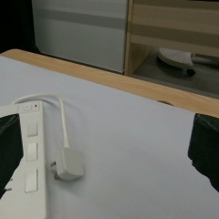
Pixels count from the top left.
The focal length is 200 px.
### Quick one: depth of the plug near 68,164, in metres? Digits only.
0.24

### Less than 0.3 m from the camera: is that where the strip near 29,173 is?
yep

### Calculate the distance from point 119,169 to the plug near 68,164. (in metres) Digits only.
0.07

